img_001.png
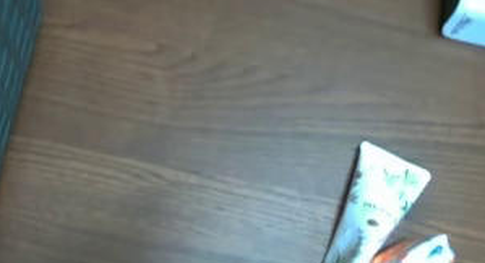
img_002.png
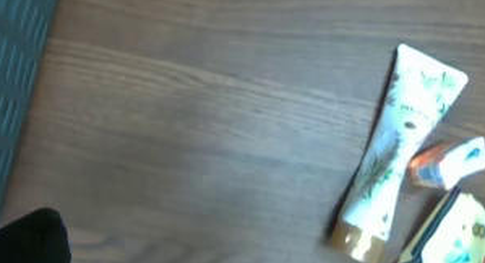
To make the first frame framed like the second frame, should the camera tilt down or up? down
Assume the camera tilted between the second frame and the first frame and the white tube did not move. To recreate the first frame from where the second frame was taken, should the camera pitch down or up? up
